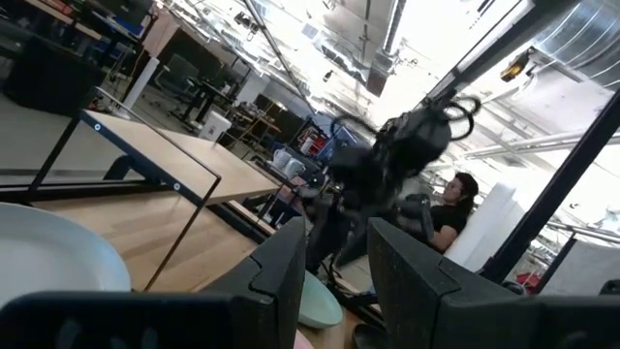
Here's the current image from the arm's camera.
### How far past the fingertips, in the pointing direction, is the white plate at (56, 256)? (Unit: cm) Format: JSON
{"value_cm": 20.9}

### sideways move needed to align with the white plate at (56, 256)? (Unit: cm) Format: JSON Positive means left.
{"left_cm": 30.7}

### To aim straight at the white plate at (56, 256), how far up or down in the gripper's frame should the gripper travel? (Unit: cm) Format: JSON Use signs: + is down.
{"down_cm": 15.3}

